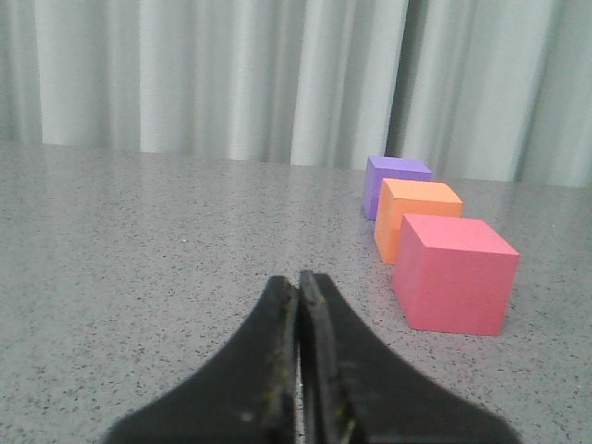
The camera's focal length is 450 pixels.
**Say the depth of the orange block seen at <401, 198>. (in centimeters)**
roughly 37.6 centimeters

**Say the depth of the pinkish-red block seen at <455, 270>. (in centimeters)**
roughly 28.9 centimeters

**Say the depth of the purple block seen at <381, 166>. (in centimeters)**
roughly 48.2 centimeters

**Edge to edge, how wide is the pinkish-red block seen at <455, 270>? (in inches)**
roughly 3.2 inches

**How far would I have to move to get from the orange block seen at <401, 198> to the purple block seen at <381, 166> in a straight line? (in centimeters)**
roughly 11.2 centimeters

